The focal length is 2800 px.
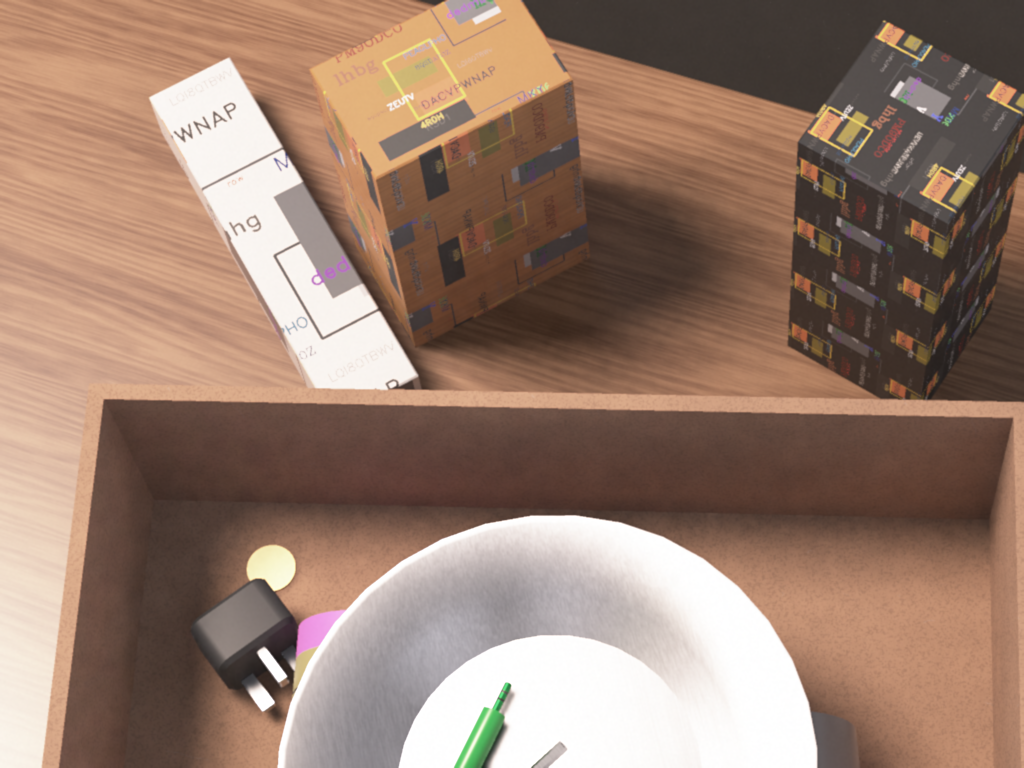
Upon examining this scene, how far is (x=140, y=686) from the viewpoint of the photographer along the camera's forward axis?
4.170 ft

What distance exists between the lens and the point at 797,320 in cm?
128.9

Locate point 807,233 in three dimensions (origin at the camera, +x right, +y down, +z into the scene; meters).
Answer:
(0.127, -0.065, 1.206)

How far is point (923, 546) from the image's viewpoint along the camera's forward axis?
1273mm

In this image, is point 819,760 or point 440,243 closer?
point 819,760

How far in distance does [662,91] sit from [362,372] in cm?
22.0

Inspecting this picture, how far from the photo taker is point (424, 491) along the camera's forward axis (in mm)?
1281

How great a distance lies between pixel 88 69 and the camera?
1.410 meters

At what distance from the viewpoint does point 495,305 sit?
1338 millimetres

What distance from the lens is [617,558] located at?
118.0 cm

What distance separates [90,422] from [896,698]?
1.229 ft

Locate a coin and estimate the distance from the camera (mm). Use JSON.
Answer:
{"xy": [272, 566], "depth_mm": 1288}

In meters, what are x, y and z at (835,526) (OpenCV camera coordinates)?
(0.148, 0.065, 1.280)

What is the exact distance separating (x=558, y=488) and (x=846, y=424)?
0.150 meters

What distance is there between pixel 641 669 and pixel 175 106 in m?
0.380

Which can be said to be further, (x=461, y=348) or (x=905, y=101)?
(x=461, y=348)

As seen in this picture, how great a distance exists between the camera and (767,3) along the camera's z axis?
5.419 feet
